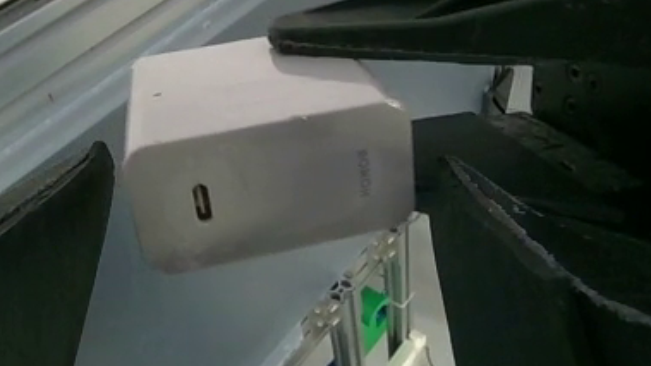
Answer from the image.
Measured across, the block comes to 0.055 meters.
